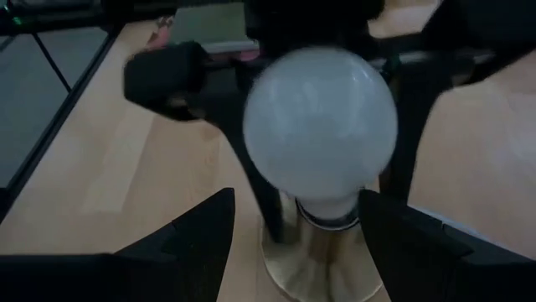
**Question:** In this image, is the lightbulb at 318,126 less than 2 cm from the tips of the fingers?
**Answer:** no

